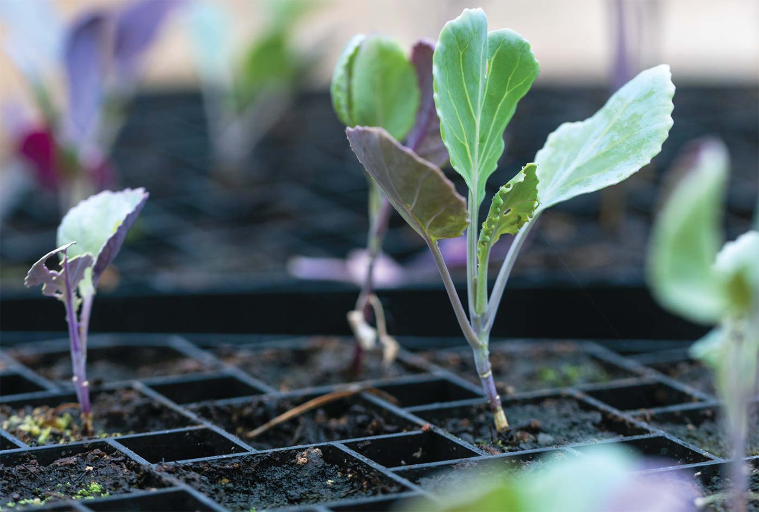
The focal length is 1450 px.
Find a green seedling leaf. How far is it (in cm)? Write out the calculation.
Position in the image: (478, 93)
Edges: (476, 202), (481, 9)
Span in the image = sqrt((481 - 476)^2 + (202 - 9)^2) = 193 px
Real span ≈ 3.9 cm
Depth = focal length * real span / span in the image = 1450 * 3.9 / 193 = 29.3 cm
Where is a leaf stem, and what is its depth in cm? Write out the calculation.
Position in the image: (473, 261)
Edges: (470, 191), (473, 326)
Span in the image = sqrt((473 - 470)^2 + (326 - 191)^2) = 135 px
Real span ≈ 2.9 cm
Depth = focal length * real span / span in the image = 1450 * 2.9 / 135 = 31.1 cm
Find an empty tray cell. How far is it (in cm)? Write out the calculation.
Position in the image: (284, 479)
Edges: (161, 469), (403, 485)
Span in the image = sqrt((403 - 161)^2 + (485 - 469)^2) = 243 px
Real span ≈ 5.0 cm
Depth = focal length * real span / span in the image = 1450 * 5.0 / 243 = 29.8 cm
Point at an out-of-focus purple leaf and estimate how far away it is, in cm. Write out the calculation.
Position in the image: (87, 71)
Edges: (79, 143), (94, 11)
Span in the image = sqrt((94 - 79)^2 + (143 - 11)^2) = 133 px
Real span ≈ 4.8 cm
Depth = focal length * real span / span in the image = 1450 * 4.8 / 133 = 52.3 cm
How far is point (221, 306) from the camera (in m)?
0.508
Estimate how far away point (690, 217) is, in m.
0.236
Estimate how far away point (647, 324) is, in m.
0.493
